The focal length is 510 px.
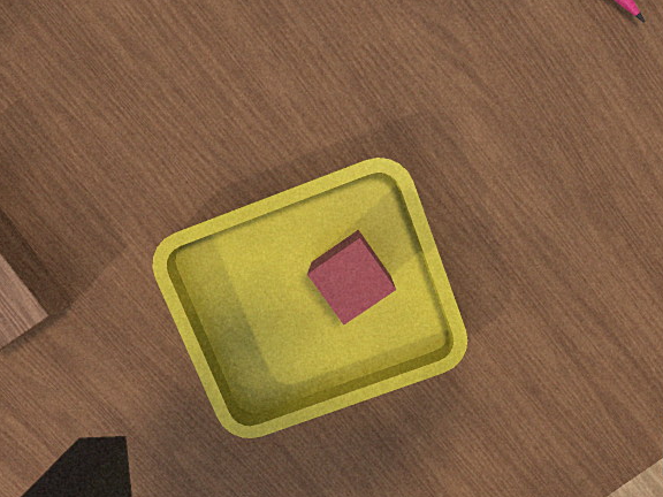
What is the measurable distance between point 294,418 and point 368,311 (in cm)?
6.7

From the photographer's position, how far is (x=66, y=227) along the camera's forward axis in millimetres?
270

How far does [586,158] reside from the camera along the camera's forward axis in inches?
10.08

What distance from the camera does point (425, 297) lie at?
10.53 inches

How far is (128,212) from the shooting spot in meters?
0.268

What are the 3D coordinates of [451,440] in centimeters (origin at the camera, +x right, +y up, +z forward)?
(6.7, -10.6, 28.4)

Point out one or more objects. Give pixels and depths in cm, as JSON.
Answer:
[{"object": "cube", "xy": [351, 277], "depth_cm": 23.6}, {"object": "tray", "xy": [282, 320], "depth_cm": 27.2}, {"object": "block", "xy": [8, 280], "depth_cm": 25.1}]

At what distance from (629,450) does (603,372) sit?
1.93 inches

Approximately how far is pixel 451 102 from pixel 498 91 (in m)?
0.024

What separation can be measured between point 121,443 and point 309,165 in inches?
7.08

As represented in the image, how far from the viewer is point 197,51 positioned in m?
0.253

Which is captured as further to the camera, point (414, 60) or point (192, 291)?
point (192, 291)

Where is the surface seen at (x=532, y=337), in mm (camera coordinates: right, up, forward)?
(107, -48, 272)

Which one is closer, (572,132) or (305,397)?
(572,132)

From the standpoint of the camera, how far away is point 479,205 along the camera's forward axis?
0.262 meters

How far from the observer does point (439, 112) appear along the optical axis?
254mm

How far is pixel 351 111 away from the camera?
0.256 meters
